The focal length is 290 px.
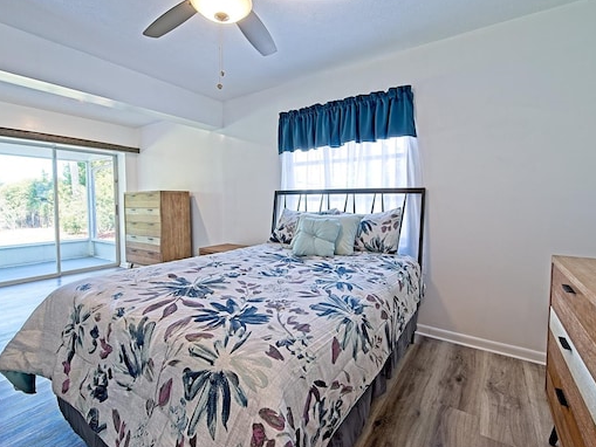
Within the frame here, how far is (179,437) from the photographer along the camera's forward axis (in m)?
0.82

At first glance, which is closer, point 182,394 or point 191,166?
point 182,394

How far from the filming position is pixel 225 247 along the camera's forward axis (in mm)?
3641

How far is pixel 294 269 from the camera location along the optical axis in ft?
6.06

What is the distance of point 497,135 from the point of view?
2272 mm

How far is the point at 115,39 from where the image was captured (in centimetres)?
234

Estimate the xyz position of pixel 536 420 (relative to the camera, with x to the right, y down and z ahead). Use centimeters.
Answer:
(125, 103, 162)

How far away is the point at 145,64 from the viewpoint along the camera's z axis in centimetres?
282

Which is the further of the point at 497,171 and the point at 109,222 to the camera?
the point at 109,222

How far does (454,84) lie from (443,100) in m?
0.14

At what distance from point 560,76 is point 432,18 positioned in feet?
3.15

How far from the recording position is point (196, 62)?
109 inches

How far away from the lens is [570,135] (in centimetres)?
204

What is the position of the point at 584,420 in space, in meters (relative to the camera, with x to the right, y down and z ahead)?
(0.91, 0.63, 0.99)

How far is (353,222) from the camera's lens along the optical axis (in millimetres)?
2482

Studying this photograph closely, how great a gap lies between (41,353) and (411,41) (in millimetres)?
3271

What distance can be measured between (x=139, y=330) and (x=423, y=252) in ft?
7.46

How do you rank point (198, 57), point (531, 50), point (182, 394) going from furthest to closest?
point (198, 57) > point (531, 50) > point (182, 394)

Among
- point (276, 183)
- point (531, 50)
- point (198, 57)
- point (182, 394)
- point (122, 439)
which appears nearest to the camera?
point (182, 394)

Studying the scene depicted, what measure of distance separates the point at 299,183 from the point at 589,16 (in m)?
2.49

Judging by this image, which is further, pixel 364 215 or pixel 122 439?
pixel 364 215

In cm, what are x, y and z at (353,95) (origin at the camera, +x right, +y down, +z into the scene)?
(54, -127, 288)

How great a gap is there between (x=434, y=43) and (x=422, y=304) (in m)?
2.24
